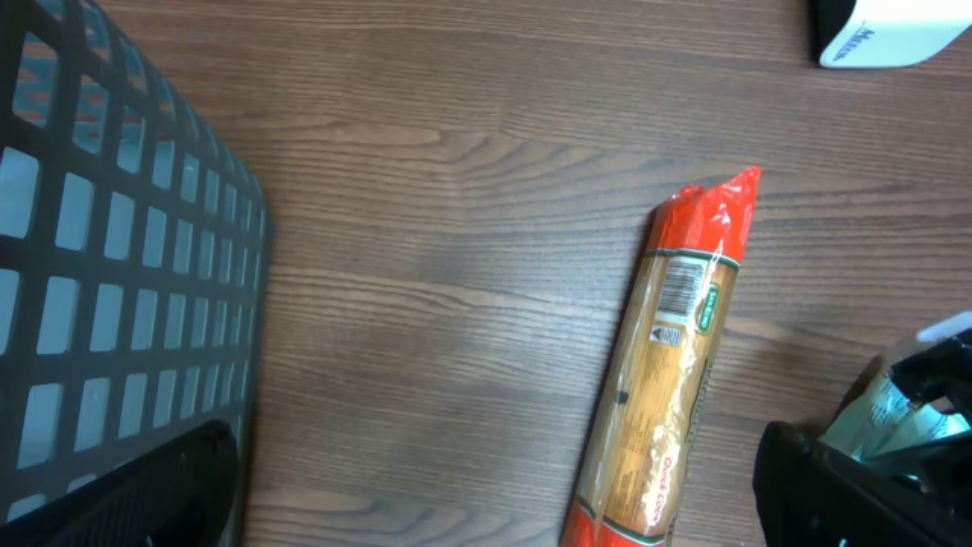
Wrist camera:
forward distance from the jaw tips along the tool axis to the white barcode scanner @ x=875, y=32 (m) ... 0.324
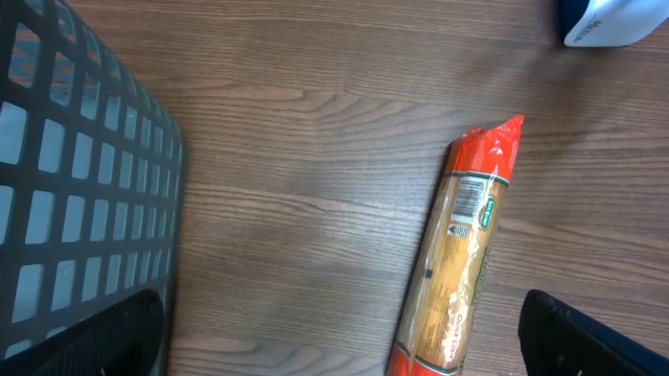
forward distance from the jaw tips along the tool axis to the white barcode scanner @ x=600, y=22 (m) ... 0.325
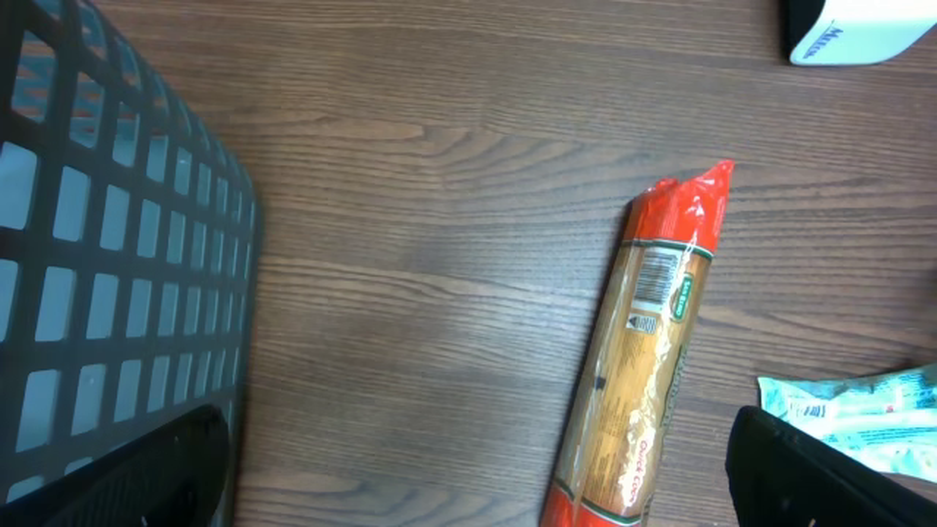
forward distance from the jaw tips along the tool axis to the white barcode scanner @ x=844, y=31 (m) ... 0.324
